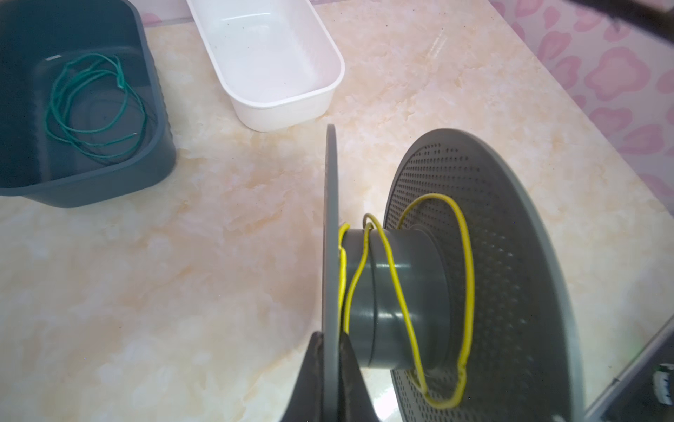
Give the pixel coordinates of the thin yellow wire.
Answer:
(398, 292)

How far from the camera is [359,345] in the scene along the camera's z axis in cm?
11.5

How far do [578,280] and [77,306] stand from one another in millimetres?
625

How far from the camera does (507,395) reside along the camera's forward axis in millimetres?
78

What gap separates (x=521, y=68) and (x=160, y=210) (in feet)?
2.282

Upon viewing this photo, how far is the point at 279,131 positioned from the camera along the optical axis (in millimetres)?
345

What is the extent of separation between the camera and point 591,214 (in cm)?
38.9

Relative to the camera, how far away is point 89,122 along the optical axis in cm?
30.1

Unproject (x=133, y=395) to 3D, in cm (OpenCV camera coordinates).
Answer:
(-18.3, 16.2, 22.2)

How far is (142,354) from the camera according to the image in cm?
23.3

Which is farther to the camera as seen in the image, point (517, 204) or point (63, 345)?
point (63, 345)

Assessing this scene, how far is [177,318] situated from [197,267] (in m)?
0.051

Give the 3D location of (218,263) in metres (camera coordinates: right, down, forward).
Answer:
(-0.126, 0.056, 0.272)

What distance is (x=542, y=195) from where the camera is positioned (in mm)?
385

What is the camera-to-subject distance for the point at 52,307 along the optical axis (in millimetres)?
234

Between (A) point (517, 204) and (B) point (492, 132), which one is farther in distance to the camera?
(B) point (492, 132)

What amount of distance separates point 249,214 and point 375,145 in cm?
21.0

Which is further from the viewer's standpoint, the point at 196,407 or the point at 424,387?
the point at 196,407
